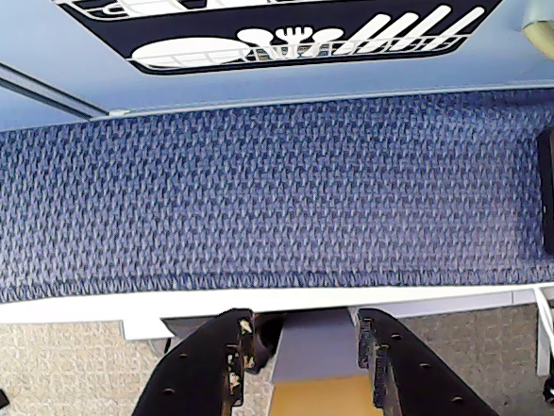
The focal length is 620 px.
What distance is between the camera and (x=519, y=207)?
1.012ft

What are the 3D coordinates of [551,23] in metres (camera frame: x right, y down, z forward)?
(0.101, -0.068, 0.217)

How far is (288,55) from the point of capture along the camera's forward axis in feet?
0.798

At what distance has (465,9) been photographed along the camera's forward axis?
0.204 meters

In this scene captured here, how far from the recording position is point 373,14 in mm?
204

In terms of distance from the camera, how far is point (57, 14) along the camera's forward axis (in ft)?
0.618

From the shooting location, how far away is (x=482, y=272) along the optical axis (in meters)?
0.314

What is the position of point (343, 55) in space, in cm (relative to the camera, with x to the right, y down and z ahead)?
(2.7, -6.2, 24.7)

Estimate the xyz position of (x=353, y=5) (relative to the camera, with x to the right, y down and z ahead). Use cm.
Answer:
(2.4, -6.5, 19.5)

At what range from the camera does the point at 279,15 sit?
0.658 feet

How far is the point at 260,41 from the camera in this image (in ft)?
0.739

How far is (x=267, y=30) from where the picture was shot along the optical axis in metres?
0.214

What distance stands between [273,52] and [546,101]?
0.149m
